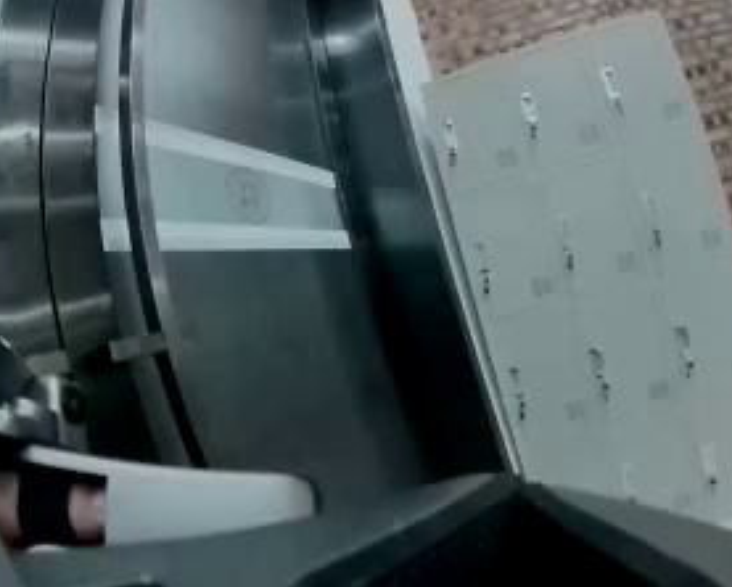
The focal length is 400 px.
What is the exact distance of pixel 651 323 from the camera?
0.996 meters

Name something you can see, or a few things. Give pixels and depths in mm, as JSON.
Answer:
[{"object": "lockers", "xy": [587, 284], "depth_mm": 1087}]

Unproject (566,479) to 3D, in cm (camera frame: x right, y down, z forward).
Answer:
(64.1, 66.4, 118.4)

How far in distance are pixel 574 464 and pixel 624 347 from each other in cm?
44.8

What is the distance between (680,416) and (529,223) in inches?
32.11

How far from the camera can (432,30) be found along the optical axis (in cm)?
168.3

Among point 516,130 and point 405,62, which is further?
point 405,62

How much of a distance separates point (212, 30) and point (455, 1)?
50.67 inches

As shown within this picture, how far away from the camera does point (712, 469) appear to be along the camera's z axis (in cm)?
93.0

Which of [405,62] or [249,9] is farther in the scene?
[405,62]

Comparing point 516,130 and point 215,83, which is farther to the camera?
point 516,130

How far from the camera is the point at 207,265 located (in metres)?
0.799

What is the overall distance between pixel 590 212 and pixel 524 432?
30.37 inches

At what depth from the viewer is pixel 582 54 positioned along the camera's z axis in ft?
3.336

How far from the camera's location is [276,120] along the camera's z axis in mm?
1053

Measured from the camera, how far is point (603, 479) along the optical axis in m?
1.119

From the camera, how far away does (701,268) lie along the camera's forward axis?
897 mm

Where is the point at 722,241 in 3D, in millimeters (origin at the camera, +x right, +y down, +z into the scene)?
(1038, -148, 853)
